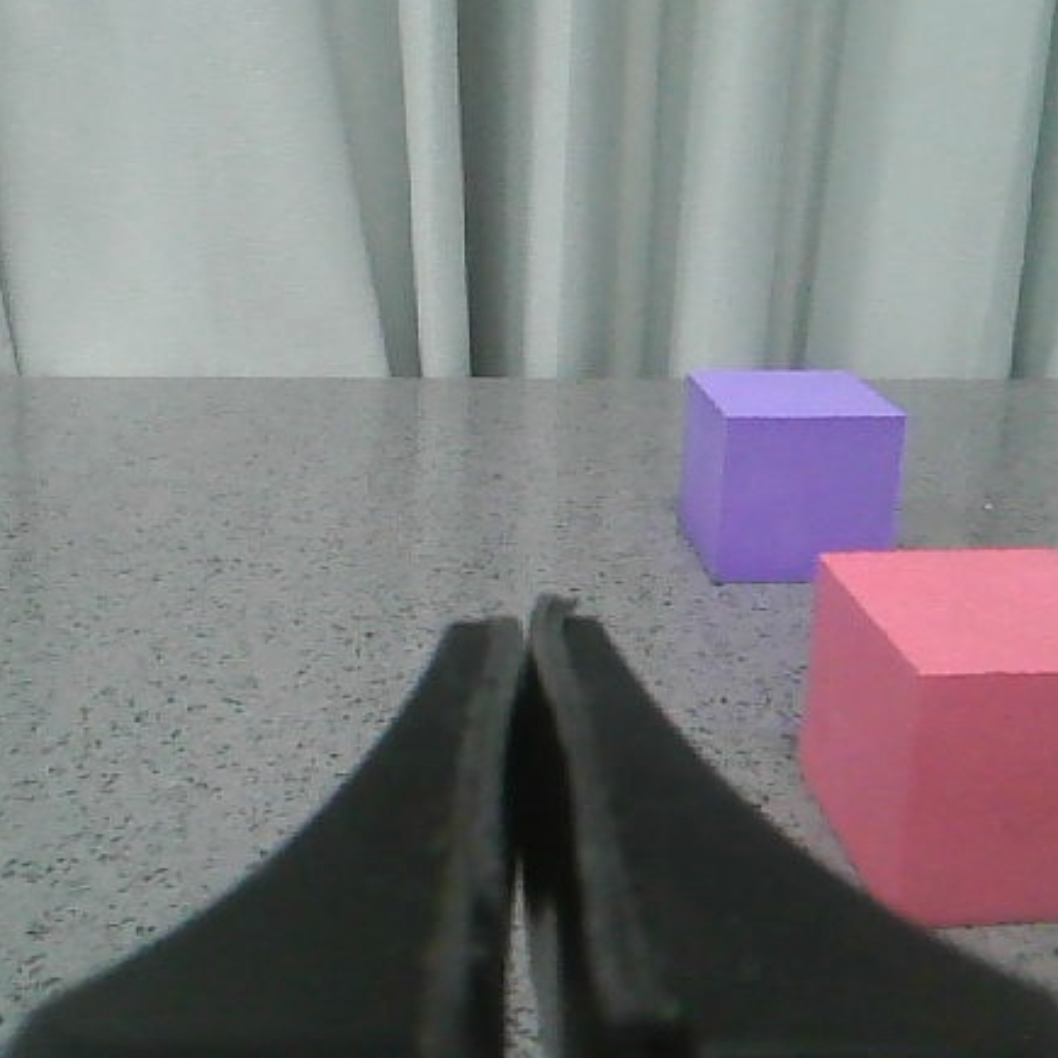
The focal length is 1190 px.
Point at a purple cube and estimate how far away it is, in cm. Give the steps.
Position in the image: (791, 473)
Edges: (682, 476), (901, 476)
Apparent span = 901 - 682 = 219 px
Physical span ≈ 7.9 cm
Depth = focal length × physical span / apparent span = 1190 × 7.9 / 219 = 42.9 cm
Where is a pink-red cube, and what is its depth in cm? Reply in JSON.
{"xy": [1005, 730], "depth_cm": 23.6}
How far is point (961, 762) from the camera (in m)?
0.24
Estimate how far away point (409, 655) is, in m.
0.36
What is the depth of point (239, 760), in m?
0.30
